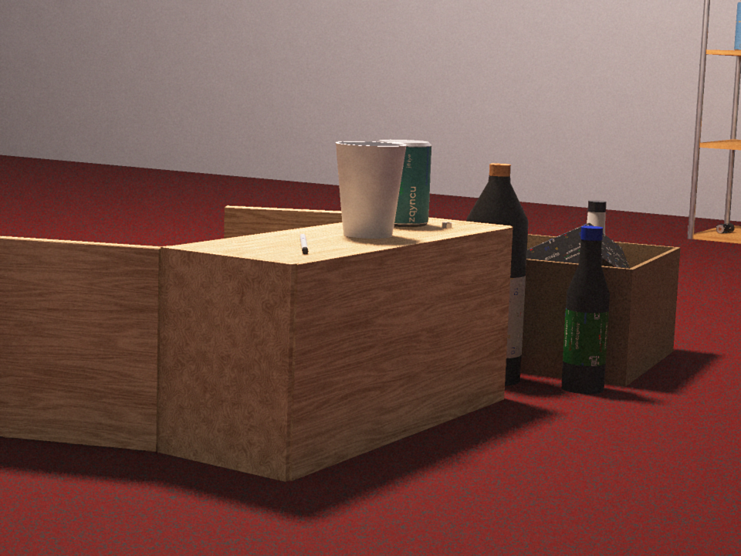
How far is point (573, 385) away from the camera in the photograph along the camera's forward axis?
2023 millimetres

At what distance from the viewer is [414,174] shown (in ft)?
6.168

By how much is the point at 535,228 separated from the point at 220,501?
2.629 meters

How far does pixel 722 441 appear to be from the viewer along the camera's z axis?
70.44 inches

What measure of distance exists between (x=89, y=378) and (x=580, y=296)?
711mm

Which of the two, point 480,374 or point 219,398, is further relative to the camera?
point 480,374

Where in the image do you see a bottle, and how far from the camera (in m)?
(587, 320), 2.003 m

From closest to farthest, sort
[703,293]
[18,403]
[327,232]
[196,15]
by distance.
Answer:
[18,403] < [327,232] < [703,293] < [196,15]

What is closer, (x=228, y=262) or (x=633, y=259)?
(x=228, y=262)

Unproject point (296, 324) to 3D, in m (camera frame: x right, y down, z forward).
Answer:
(-0.079, 0.050, 1.533)

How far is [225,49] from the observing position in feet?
17.383

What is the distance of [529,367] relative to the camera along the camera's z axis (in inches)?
83.91

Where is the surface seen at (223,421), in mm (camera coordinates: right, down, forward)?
(-162, 158, 1593)

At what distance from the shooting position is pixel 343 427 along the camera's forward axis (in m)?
1.634

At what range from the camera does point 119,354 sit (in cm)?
163.6

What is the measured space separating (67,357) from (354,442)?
34.3 cm

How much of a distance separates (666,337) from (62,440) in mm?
1037

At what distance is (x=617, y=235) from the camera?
3897mm
